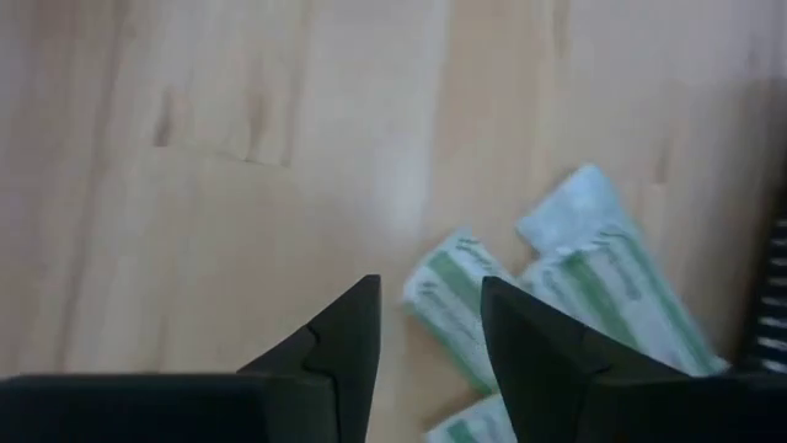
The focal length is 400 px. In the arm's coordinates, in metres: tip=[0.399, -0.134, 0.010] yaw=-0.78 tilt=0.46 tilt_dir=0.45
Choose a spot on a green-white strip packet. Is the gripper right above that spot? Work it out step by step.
Green-white strip packet: at (444, 282)
Where the gripper would land: (408, 281)
Error right in the image ≈ 0.013 m
Error up in the image ≈ 0.000 m
Image right, in the arm's axes = (cos(yaw), sin(yaw)) = (cos(-0.78), sin(-0.78)) = (0.711, -0.703)
Image up, in the arm's axes = (-sin(yaw), cos(yaw)) = (0.703, 0.711)
Move = error right · image right + error up · image up = 0.013 · (0.711, -0.703) + 0.000 · (0.703, 0.711) = (0.009, -0.009) m
Goal = tip + move = (0.399, -0.134) + (0.009, -0.009) = (0.408, -0.143) m
Length of the move = √(0.009² + (-0.009)²) = 0.013 m
Lined up (within 0.02 m)? 0.013 < 0.02, so yes
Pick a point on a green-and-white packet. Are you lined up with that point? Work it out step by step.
Green-and-white packet: at (594, 276)
Where the gripper would land: (408, 281)
Error right in the image ≈ 0.076 m
Error up in the image ≈ 0.002 m
Image right, in the arm's axes = (cos(yaw), sin(yaw)) = (cos(-0.78), sin(-0.78)) = (0.711, -0.703)
Image up, in the arm's axes = (-sin(yaw), cos(yaw)) = (0.703, 0.711)
Move = error right · image right + error up · image up = 0.076 · (0.711, -0.703) + 0.002 · (0.703, 0.711) = (0.055, -0.052) m
Goal = tip + move = (0.399, -0.134) + (0.055, -0.052) = (0.454, -0.186) m
Length of the move = √(0.055² + (-0.052)²) = 0.076 m
Lined up (within 0.02 m)? 0.076 ≥ 0.02, so no
